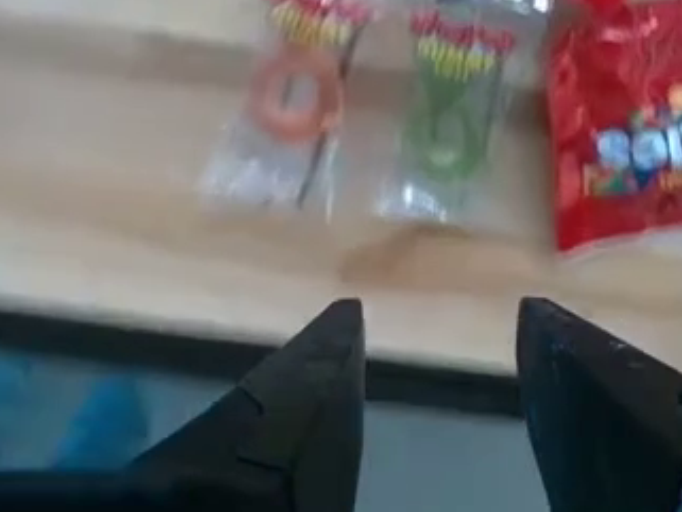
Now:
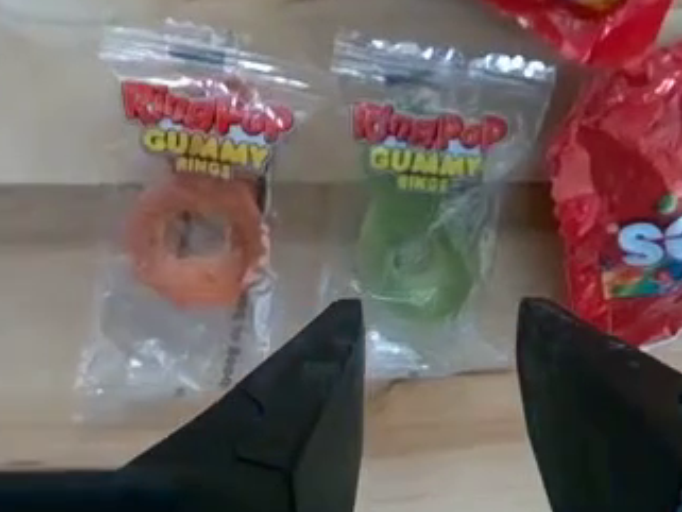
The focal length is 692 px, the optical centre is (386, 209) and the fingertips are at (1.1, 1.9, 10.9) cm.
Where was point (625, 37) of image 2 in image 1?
out of view
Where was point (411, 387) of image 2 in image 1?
[433, 235]
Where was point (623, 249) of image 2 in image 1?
[599, 151]
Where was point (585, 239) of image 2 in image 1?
[571, 138]
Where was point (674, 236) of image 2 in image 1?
[640, 148]
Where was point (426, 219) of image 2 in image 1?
[452, 100]
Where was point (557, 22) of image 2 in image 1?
out of view
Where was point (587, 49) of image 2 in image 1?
out of view
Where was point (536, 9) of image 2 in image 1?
out of view
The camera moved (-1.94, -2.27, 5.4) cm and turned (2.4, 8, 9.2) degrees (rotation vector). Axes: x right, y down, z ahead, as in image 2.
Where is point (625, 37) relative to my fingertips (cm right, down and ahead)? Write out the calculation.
Match in image 1: out of view, so can't triangulate
Depth ≈ 11.8 cm
Right of the camera = (x − centre x) × depth / focal length = (625 − 386) × 11.8 / 692 = 4.1 cm
Down from the camera = (y − centre y) × depth / focal length = (37 − 209) × 11.8 / 692 = -2.9 cm
Offset = (right, down, depth) − fingertips = (4.1, -2.9, 11.8) − (1.1, 1.9, 10.9) = (3.0, -4.8, 0.9) cm
Is that point where the fingertips would close? no
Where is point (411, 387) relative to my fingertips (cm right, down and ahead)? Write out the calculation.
Match in image 1: (433, 235)
Lens distortion: small
Corrected for the turn = (433, 235) rotated by (-2.4, -8, -9.2) degrees = (343, 264)
Shift in y = 264 − 387 = -123 px
Pixels from centre = 264 − 209 = 55 px
Depth = (focal length × move down − pixels from centre × move ahead) / shift = (692 × (-2.27) − 55 × 5.4) / (-123) = (-1570.84 − 297) / (-123) = -1867.84 / (-123) = 15.2 cm
Right of the camera = (x − centre x) × depth / focal length = (411 − 386) × 15.2 / 692 = 0.5 cm
Down from the camera = (y − centre y) × depth / focal length = (387 − 209) × 15.2 / 692 = 3.9 cm
Offset = (right, down, depth) − fingertips = (0.5, 3.9, 15.2) − (1.1, 1.9, 10.9) = (-0.6, 2.0, 4.3) cm
Is that point where the fingertips would close? no
